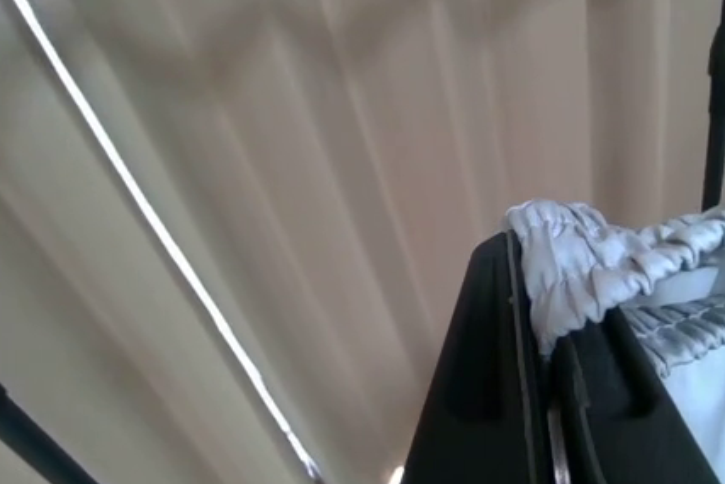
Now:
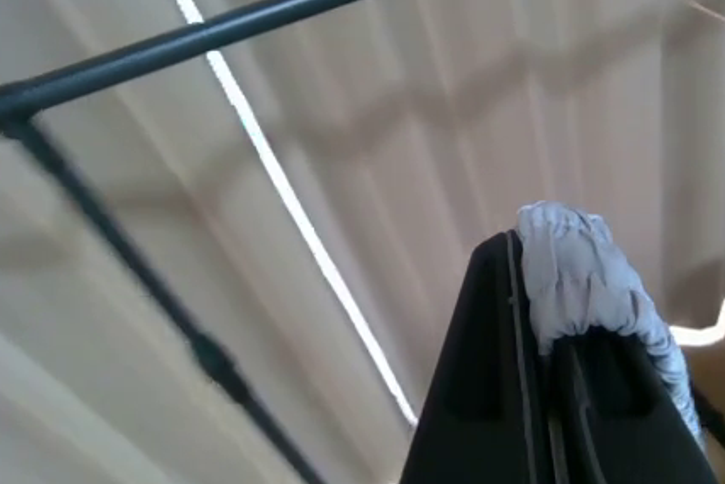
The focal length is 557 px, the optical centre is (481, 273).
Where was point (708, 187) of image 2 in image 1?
[642, 171]
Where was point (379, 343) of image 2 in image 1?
[251, 351]
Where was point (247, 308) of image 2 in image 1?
[58, 303]
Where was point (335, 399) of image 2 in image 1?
[198, 431]
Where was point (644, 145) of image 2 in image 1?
[571, 112]
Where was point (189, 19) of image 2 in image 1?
out of view
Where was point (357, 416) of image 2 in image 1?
[229, 452]
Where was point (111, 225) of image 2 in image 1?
out of view
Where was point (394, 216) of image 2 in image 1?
[266, 183]
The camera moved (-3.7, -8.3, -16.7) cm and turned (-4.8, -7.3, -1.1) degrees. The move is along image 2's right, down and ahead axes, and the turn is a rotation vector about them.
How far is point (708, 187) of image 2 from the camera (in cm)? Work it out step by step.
Match in image 1: (642, 171)
Lens distortion: small
Without the rotation = (642, 171) rotated by (4.8, 7.3, 1.1) degrees = (729, 120)
Shift in y = 120 − 187 = -67 px
Pixels from centre = 120 − 273 = -153 px
Depth = (focal length × move down − pixels from centre × move ahead) ÷ shift = (557 × (-8.3) − (-153) × (-16.7)) ÷ (-67) = (-4623.1 − 2555.1) ÷ (-67) = -7178.2 ÷ (-67) = 107.1 cm
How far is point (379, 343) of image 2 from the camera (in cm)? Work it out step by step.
Match in image 1: (251, 351)
Lens distortion: small
Without the rotation = (251, 351) rotated by (4.8, 7.3, 1.1) degrees = (331, 298)
Shift in x = 331 − 379 = -48 px
Pixels from centre = 331 − 481 = -150 px
Depth = (focal length × move right − pixels from centre × move ahead) ÷ shift = (557 × (-3.7) − (-150) × (-16.7)) ÷ (-48) = (-2060.9 − 2505) ÷ (-48) = -4565.9 ÷ (-48) = 95.1 cm
